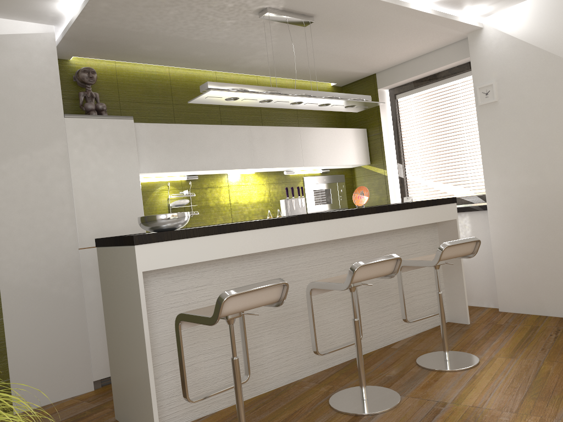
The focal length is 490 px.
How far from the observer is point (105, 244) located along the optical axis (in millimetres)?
2904

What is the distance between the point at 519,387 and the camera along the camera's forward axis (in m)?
2.84

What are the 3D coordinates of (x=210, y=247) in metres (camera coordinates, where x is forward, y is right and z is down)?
(2.81, -0.41, 0.21)

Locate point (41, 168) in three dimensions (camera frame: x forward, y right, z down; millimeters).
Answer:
(3534, -1740, -305)

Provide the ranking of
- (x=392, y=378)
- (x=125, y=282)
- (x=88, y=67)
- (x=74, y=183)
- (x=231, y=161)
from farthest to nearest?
1. (x=231, y=161)
2. (x=88, y=67)
3. (x=74, y=183)
4. (x=392, y=378)
5. (x=125, y=282)

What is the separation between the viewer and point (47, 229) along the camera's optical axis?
3527mm

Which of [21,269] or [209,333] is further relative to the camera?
[21,269]

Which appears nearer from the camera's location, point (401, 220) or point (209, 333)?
point (209, 333)

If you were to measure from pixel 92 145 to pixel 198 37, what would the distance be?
122 centimetres

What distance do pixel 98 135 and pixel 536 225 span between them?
12.4 feet

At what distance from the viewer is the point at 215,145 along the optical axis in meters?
4.59

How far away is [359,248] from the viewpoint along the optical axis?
3836mm

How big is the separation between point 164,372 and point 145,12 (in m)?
2.42

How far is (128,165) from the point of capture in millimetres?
3931

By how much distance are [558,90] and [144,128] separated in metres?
3.50

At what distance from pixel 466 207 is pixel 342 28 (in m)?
2.16

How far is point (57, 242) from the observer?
356cm

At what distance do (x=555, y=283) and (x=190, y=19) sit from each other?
3716 millimetres

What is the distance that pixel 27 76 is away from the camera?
352 cm

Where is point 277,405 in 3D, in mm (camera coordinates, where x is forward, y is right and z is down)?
(2967, -25, 1186)

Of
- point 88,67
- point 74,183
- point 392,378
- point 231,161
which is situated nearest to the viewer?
point 392,378

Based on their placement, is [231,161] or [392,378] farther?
[231,161]

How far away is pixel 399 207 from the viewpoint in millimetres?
3847
